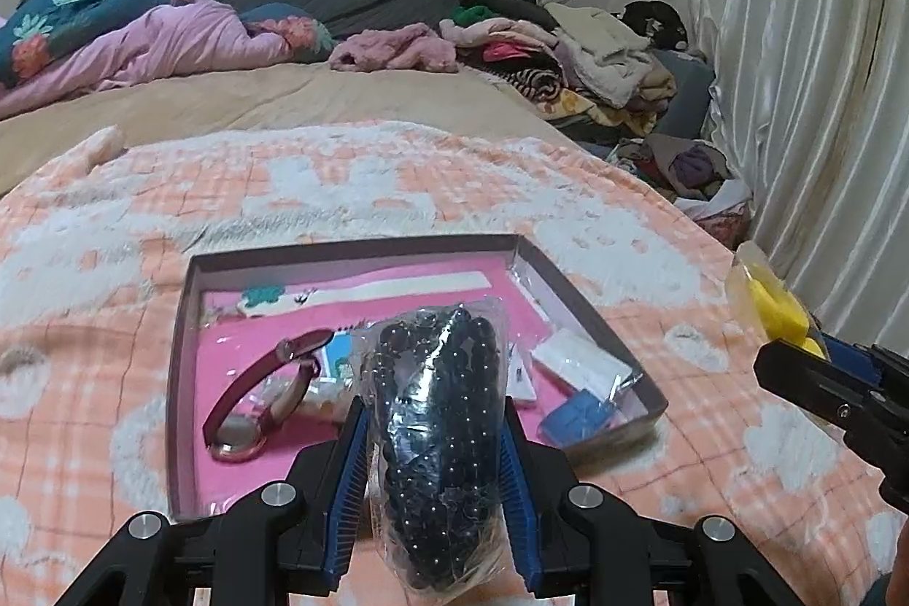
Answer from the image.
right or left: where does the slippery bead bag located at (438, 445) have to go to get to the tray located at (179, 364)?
Left.
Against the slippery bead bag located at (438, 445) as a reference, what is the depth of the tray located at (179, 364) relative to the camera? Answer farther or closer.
Farther.
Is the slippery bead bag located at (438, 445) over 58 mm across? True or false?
False.
